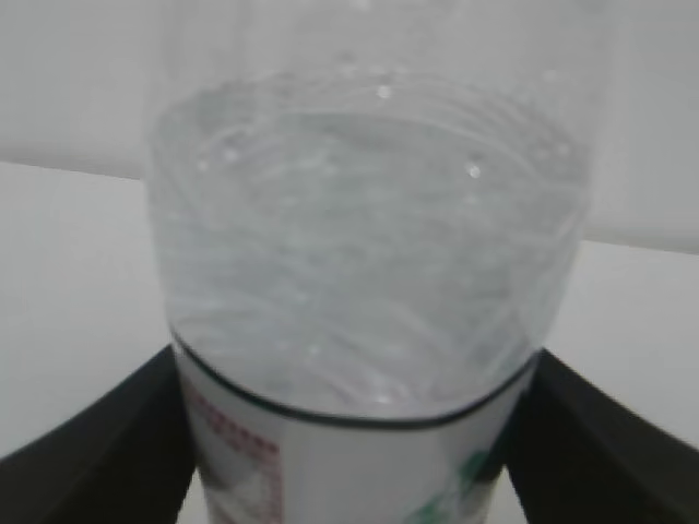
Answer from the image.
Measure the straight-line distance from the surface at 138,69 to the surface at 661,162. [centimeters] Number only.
32.1
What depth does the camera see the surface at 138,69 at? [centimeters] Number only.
34.1
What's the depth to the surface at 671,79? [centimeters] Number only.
28.6
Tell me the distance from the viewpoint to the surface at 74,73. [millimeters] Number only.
350
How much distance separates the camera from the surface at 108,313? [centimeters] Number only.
25.9
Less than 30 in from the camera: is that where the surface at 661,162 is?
Yes.
